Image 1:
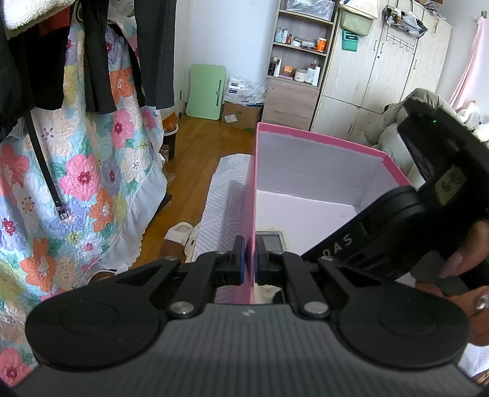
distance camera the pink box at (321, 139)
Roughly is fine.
~12 inches

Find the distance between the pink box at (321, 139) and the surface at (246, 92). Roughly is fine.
~76 inches

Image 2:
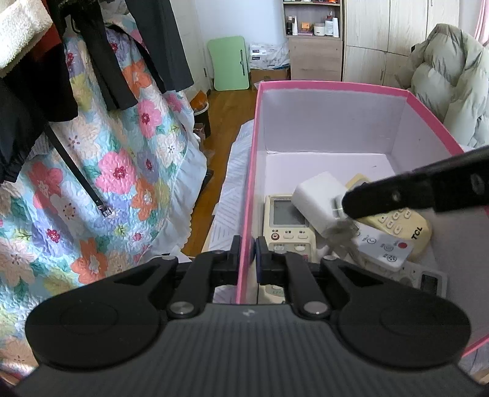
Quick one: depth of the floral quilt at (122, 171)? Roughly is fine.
~27 inches

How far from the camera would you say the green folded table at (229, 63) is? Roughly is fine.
~83 inches

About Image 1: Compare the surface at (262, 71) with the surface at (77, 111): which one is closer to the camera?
the surface at (77, 111)

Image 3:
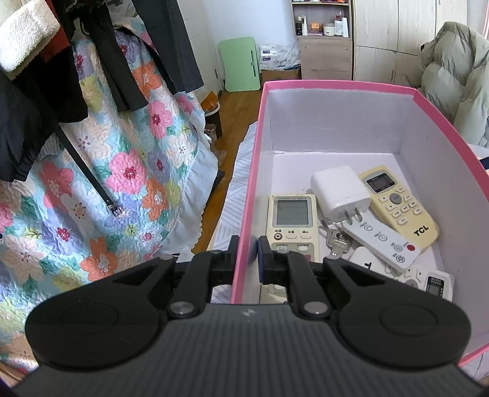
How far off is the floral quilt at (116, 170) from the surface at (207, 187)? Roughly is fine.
~23 inches

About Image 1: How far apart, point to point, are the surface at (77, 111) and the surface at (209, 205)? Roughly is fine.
~20 inches

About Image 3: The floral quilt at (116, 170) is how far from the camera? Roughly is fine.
~26 inches

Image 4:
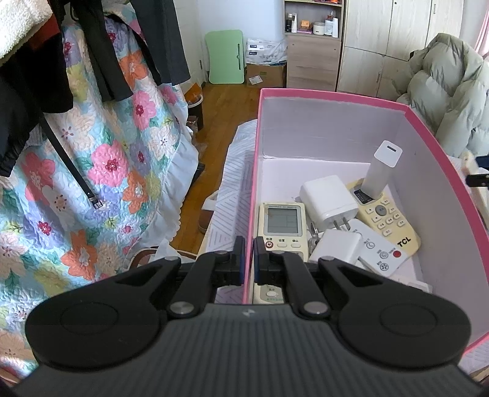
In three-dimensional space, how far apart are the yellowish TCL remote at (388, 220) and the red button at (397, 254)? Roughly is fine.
~2 inches

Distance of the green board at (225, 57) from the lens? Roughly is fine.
~82 inches

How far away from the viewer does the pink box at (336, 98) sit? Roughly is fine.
~10 inches

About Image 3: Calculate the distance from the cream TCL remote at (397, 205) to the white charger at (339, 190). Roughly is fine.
~3 inches

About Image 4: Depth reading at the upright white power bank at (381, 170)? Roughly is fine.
~9 inches

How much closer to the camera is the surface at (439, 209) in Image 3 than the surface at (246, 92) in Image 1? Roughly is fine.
73 inches

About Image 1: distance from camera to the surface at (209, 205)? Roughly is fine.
~12 inches

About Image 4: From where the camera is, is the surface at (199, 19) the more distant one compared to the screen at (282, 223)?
yes

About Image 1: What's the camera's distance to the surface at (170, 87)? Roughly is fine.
~29 inches

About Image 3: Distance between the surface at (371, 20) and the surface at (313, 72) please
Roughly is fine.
~29 inches

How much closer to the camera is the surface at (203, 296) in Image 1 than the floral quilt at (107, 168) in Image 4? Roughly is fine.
23 inches

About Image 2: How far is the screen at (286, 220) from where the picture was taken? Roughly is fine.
~9 inches

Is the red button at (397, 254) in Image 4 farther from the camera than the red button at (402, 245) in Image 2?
yes

